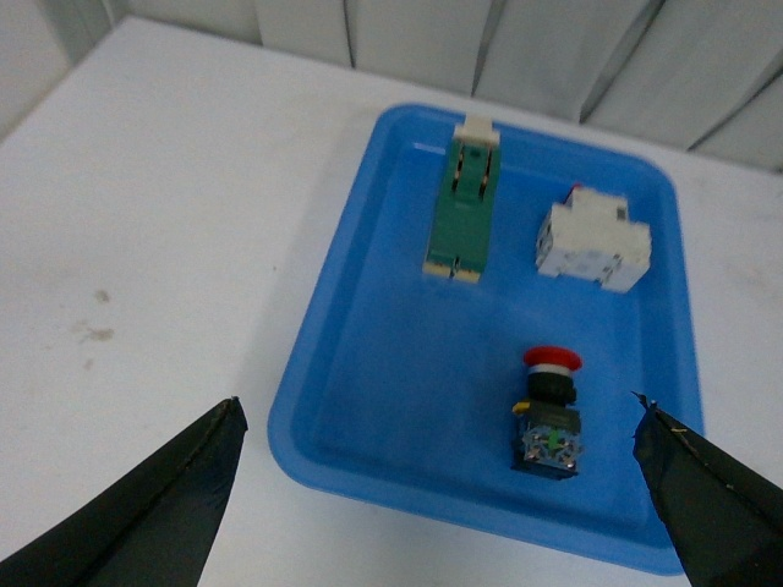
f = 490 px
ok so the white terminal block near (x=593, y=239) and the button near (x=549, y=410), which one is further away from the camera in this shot the white terminal block
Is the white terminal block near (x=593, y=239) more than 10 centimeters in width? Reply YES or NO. NO
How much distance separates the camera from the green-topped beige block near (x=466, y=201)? roughly 37.2 centimeters
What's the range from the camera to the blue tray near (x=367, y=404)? roughly 31.7 centimeters
